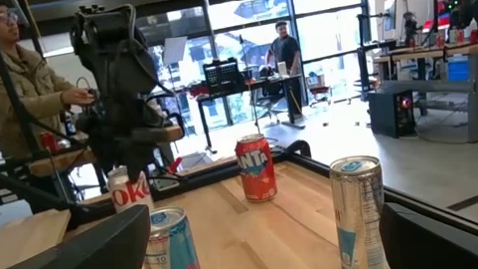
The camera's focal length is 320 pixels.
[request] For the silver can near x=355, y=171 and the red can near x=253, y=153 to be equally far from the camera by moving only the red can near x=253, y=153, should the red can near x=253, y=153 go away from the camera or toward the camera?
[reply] toward the camera
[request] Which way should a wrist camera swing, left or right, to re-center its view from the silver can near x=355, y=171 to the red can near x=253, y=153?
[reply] left
